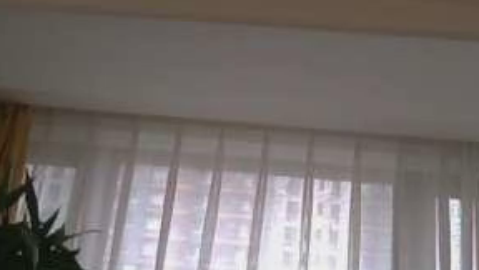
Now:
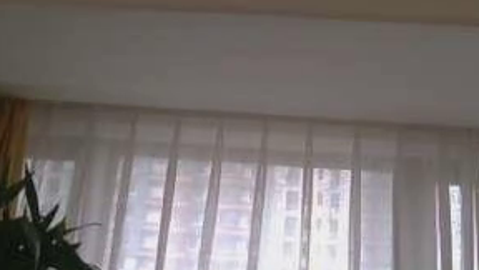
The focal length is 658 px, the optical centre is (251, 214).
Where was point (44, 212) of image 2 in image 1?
[43, 218]
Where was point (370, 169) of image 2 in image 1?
[370, 181]
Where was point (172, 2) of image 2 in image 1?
[175, 11]
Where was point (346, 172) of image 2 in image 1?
[347, 184]
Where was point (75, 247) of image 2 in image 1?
[74, 253]
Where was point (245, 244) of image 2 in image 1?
[244, 253]
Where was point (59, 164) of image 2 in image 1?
[60, 170]
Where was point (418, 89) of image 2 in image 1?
[419, 102]
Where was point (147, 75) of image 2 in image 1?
[149, 83]
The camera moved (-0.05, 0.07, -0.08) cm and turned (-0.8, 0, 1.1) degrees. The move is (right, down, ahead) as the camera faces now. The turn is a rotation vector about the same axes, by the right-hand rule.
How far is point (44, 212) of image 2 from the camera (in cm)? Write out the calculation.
Same point in image 1: (43, 218)
Lens distortion: small
Without the rotation = (43, 218) rotated by (0.8, 0, -1.1) degrees = (43, 213)
Parallax in x = 43 − 44 = -1 px, too small to triangulate
Depth by eye ≈ 265.7 cm
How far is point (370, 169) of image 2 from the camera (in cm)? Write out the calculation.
Same point in image 1: (370, 181)
Lens distortion: small
Without the rotation = (370, 181) rotated by (0.8, 0, -1.1) degrees = (369, 170)
Parallax in x = 369 − 370 = -1 px, too small to triangulate
Depth by eye ≈ 270.0 cm
